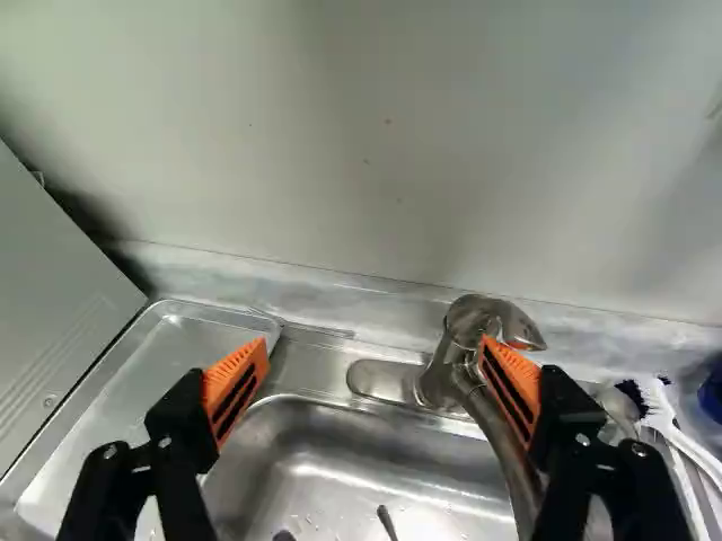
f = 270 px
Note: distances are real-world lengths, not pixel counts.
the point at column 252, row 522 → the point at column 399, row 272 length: 43.2 centimeters.
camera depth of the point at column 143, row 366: 37.3 centimeters.
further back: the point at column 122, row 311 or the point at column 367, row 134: The point at column 122, row 311.
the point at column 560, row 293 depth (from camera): 32.1 centimeters.
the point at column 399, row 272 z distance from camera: 35.0 centimeters.
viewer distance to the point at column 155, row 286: 43.6 centimeters.
